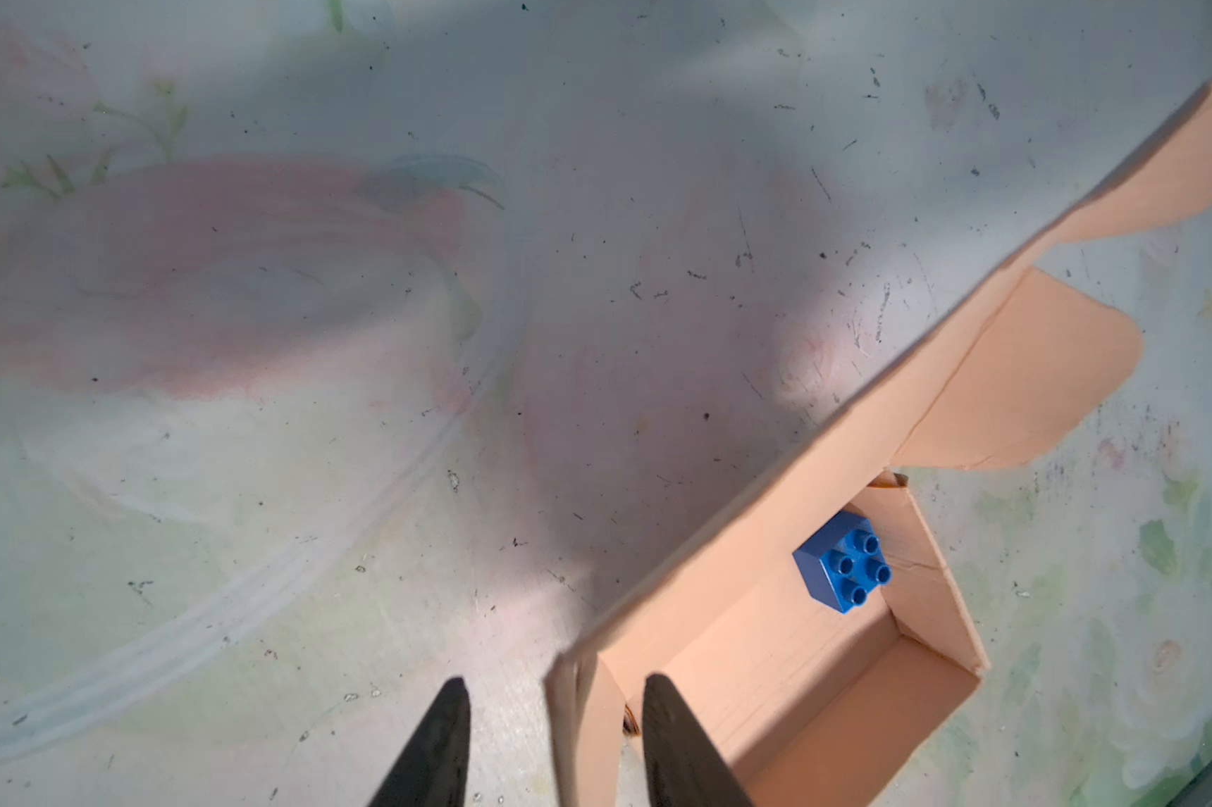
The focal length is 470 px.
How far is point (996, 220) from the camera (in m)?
0.261
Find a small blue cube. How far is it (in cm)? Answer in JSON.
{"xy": [841, 562], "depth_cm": 22.1}
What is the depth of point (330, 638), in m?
0.186
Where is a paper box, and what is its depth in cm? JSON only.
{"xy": [818, 691], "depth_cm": 24.9}
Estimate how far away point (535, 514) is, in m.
0.205
